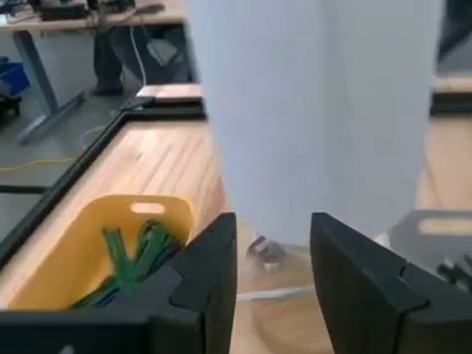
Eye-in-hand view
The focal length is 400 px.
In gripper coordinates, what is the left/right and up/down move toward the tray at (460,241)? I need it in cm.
right: 22.8 centimetres, down: 17.2 centimetres
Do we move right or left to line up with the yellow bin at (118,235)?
left
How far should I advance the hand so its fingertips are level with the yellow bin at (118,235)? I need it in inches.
13.2 inches
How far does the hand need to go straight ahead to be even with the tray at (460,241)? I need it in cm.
28.3 centimetres
